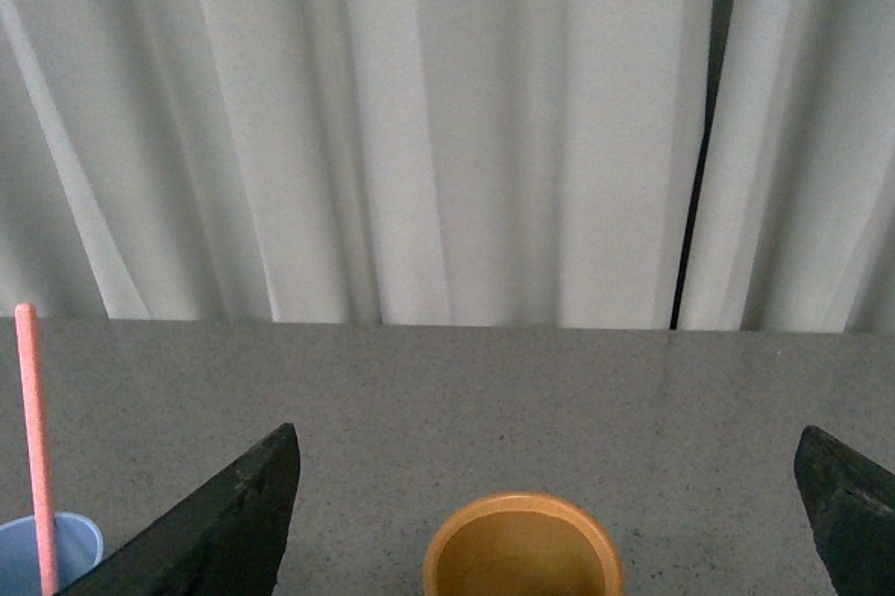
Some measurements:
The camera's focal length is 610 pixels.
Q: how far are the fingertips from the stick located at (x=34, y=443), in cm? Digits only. 30.1
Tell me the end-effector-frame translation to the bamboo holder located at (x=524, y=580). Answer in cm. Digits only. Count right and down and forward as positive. (1.1, 20.0, 11.7)
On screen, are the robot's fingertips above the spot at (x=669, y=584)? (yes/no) Yes.
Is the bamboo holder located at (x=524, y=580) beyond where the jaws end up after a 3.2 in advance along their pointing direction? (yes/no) Yes.
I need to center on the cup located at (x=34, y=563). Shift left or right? left
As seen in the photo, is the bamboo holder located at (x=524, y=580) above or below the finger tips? Below.
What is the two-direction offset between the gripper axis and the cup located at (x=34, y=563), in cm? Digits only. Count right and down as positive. (-24.2, 20.1)
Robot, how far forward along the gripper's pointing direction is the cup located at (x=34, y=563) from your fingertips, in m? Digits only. 0.125
